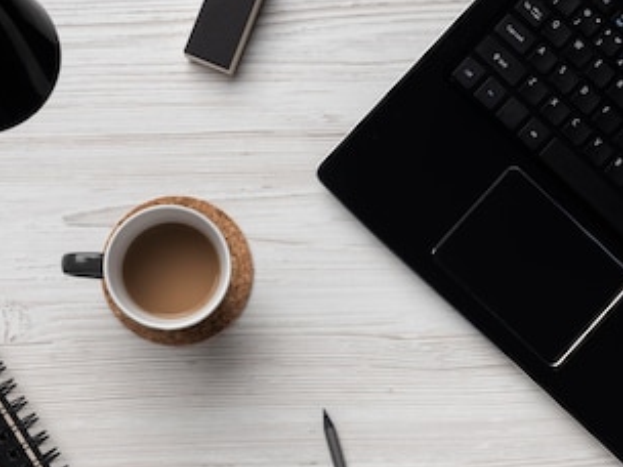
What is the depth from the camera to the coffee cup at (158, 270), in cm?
74.6
